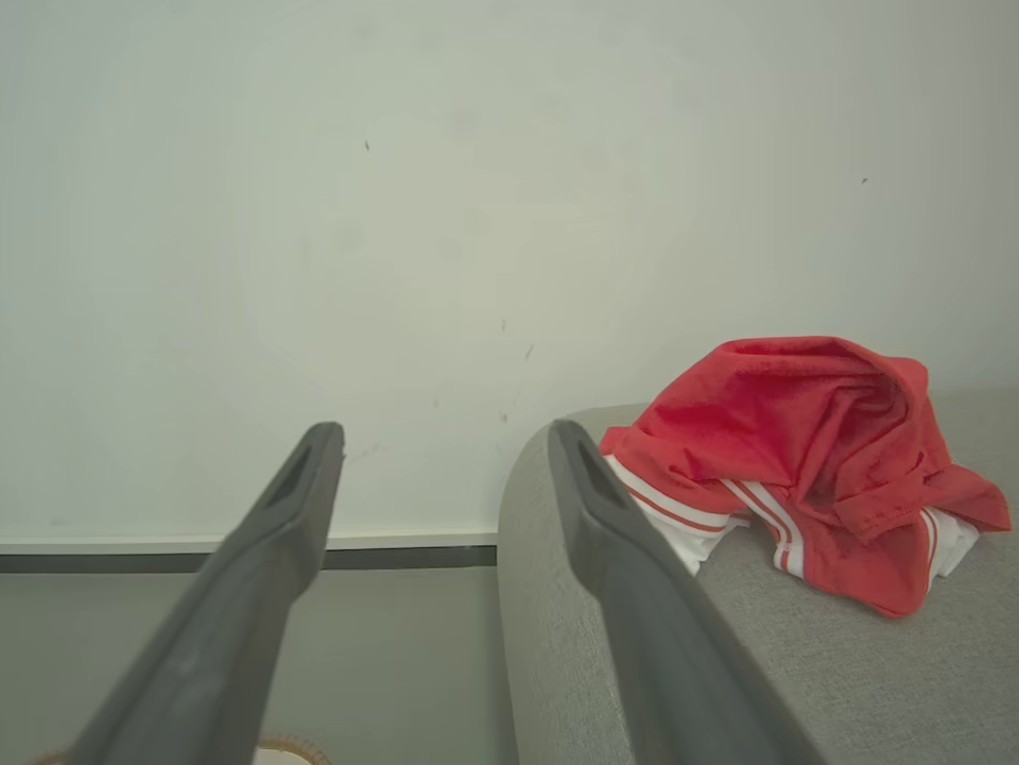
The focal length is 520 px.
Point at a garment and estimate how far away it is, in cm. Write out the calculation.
Location: (786, 437)
Opposite edges: (715, 350), (913, 610)
Span in the image = √((913 - 715)² + (610 - 350)²) = 327 px
Actual span ≈ 16.9 cm
Distance = focal length × actual span / span in the image = 520 × 16.9 / 327 = 26.9 cm
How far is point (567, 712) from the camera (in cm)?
30.6
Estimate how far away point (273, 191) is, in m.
0.57
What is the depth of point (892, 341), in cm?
63.2
